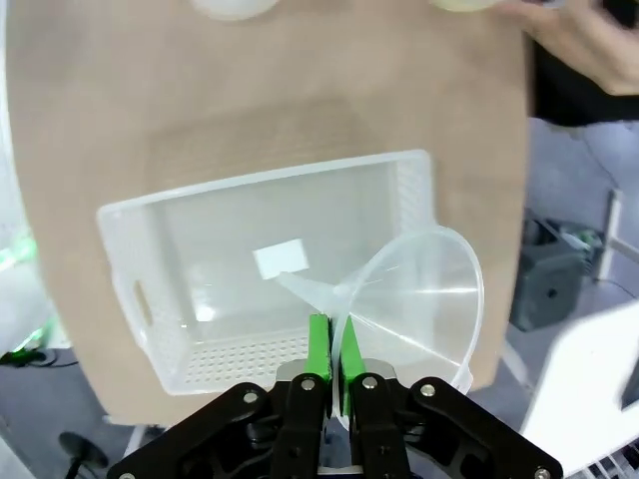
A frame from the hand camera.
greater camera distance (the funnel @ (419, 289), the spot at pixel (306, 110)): The spot at pixel (306, 110)
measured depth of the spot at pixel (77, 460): 162 cm
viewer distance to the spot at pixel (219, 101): 32 cm
